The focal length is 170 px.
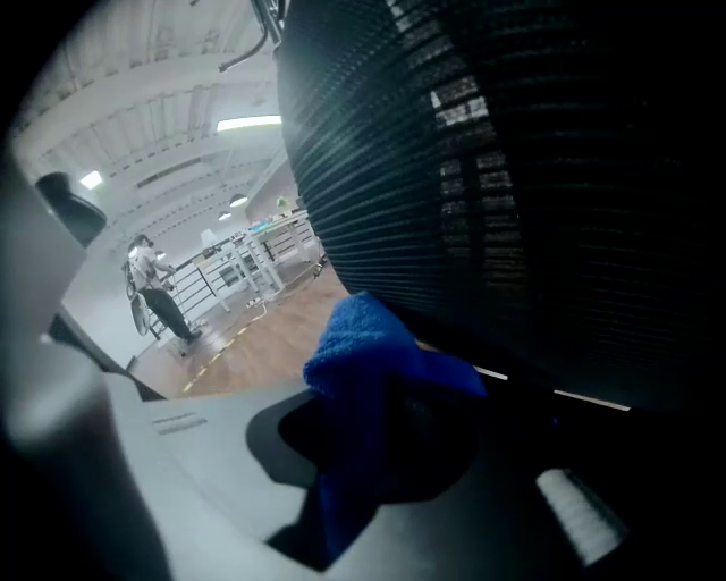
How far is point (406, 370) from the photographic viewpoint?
85 millimetres

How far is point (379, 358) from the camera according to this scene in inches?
3.17
